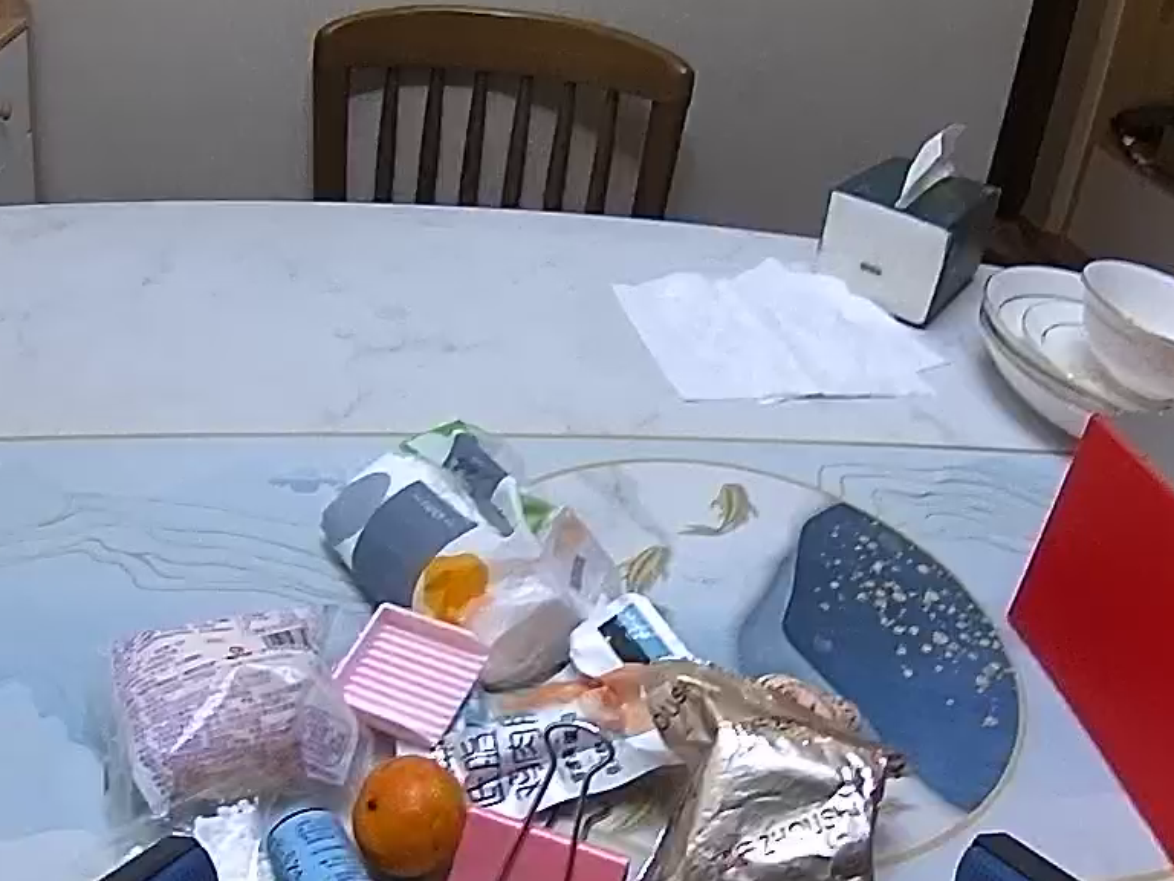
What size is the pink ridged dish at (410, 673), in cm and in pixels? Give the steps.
True span: about 4.5 cm
Edges: (373, 726), (444, 623)
Span in the image = sqrt((444 - 373)^2 + (726 - 623)^2) = 125 px
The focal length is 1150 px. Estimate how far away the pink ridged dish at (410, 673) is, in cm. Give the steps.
Distance from the camera = focal length * true span / span in the image = 1150 * 4.5 / 125 = 41.4 cm
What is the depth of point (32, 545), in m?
0.447
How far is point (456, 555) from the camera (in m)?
0.409
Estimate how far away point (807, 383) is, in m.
0.647
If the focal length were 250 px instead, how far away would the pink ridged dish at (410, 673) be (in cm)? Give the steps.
Distance from the camera = focal length * true span / span in the image = 250 * 4.5 / 125 = 9.0 cm
